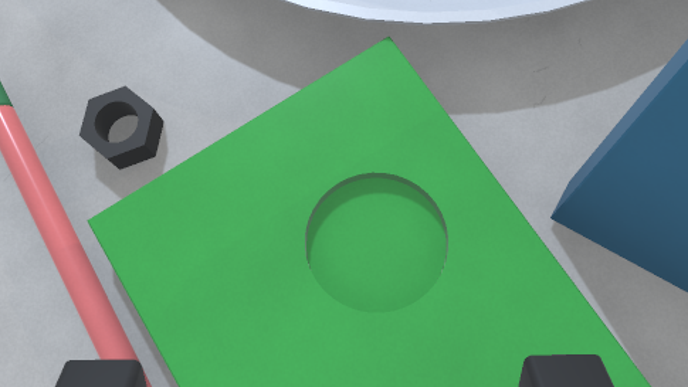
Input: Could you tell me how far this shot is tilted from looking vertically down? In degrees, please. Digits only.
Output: 16
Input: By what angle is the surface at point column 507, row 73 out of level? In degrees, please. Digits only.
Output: 0
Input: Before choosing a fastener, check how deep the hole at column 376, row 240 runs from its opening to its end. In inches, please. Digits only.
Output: 0.2
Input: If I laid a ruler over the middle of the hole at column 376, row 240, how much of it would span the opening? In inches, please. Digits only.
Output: 1.4
